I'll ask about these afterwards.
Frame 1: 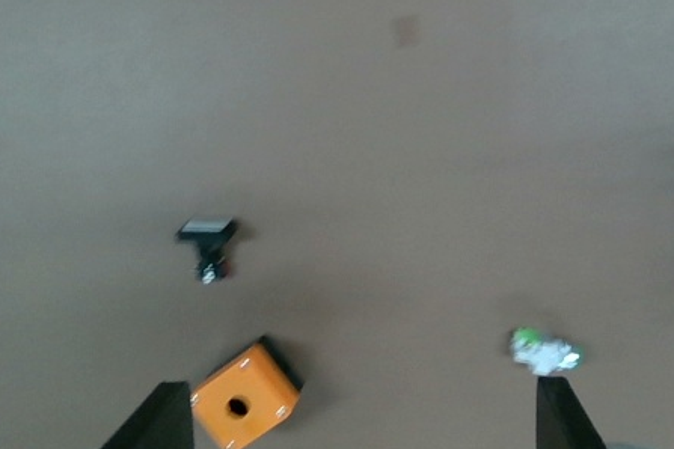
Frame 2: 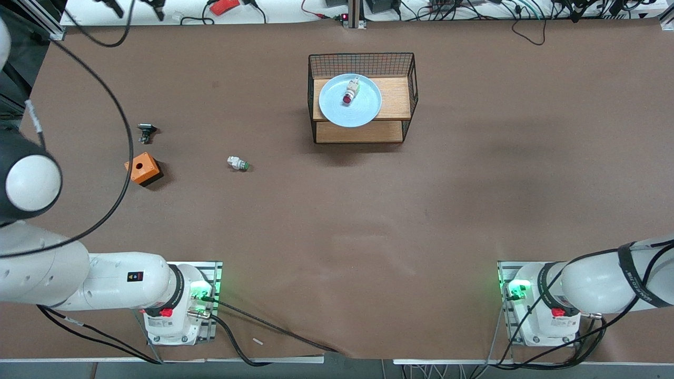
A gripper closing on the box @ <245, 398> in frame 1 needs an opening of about 9.4cm.
